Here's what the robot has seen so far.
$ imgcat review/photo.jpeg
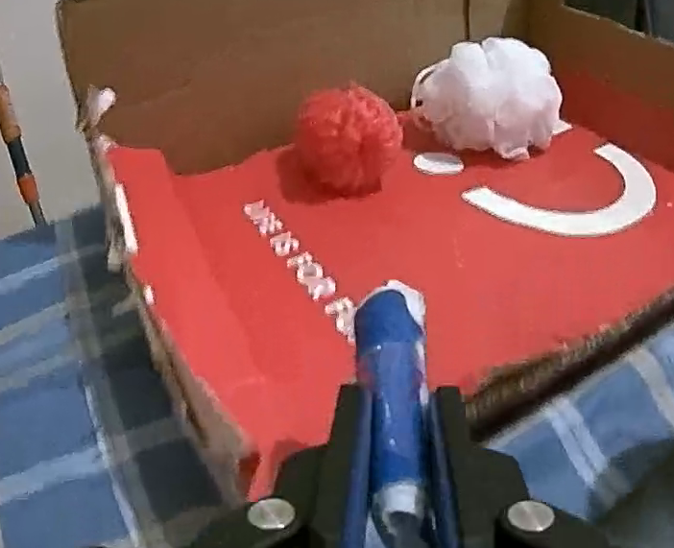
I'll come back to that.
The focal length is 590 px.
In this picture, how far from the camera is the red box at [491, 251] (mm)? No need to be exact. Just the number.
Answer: 295
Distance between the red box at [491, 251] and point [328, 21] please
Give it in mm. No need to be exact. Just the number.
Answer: 192
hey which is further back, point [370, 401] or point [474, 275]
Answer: point [474, 275]
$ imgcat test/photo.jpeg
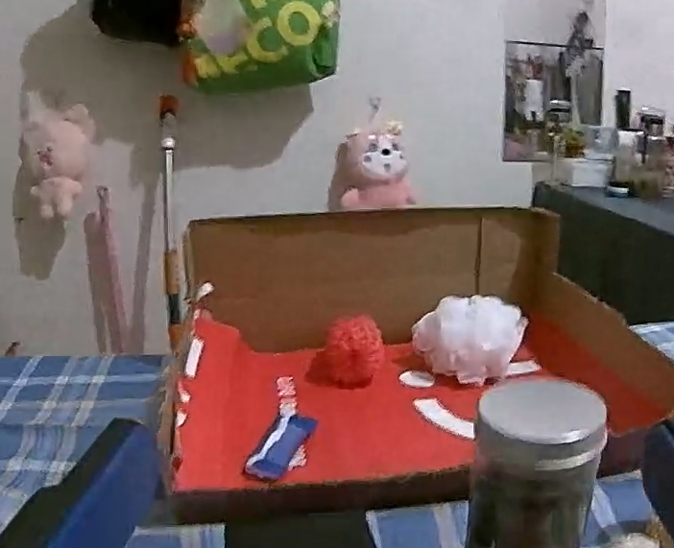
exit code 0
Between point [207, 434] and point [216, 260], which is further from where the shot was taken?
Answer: point [216, 260]
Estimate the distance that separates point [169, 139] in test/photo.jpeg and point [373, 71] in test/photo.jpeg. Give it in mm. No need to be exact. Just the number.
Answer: 506
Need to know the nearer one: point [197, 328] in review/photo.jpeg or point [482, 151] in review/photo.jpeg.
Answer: point [197, 328] in review/photo.jpeg
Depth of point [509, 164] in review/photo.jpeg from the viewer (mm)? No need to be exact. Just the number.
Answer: 366
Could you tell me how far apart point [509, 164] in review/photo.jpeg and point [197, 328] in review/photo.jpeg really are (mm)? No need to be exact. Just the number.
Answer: 232
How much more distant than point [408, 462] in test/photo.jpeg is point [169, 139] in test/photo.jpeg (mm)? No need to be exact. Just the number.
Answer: 874
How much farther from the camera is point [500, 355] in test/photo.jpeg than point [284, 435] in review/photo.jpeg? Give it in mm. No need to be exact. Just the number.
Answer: 298
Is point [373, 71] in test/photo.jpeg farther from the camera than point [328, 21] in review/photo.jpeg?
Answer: Yes.
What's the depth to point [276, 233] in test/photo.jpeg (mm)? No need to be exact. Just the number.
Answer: 556
